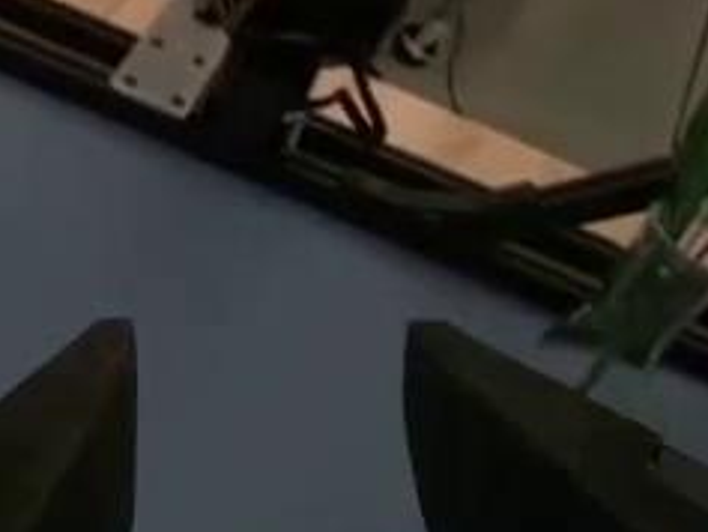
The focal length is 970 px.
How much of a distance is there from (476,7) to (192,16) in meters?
2.651

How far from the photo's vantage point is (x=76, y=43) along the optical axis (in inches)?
22.77

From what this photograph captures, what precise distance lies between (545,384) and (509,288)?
50.5 cm

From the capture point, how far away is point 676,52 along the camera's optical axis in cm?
348.9

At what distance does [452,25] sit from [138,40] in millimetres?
2467

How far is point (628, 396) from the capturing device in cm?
56.9

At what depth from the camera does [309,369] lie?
48.0 centimetres

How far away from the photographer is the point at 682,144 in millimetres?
399

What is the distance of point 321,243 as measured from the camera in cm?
55.6

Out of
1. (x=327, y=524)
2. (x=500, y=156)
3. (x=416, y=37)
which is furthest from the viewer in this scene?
(x=416, y=37)

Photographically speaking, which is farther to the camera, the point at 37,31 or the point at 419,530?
the point at 37,31

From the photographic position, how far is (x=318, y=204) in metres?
0.578

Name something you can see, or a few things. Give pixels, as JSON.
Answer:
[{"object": "clear vase", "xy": [634, 291]}]

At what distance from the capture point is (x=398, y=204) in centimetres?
57.6

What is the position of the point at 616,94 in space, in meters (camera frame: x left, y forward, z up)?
(-0.776, 3.043, 0.522)

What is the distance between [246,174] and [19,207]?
0.479ft

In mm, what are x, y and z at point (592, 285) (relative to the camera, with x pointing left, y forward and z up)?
(-138, 603, -10)

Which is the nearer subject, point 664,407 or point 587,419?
point 587,419
